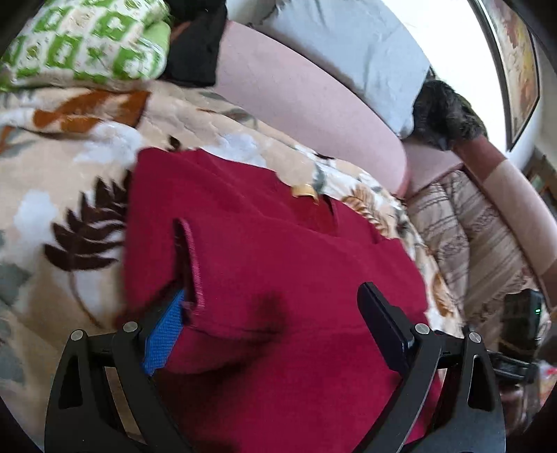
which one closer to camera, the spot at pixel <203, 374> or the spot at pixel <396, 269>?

The spot at pixel <203, 374>

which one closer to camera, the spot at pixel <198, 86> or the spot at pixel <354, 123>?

The spot at pixel <198, 86>

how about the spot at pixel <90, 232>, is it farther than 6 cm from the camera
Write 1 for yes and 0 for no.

1

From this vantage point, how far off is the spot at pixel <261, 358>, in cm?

~11.6 cm

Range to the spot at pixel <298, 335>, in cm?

~13.5 cm

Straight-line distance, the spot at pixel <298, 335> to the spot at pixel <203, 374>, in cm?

~6.9 cm

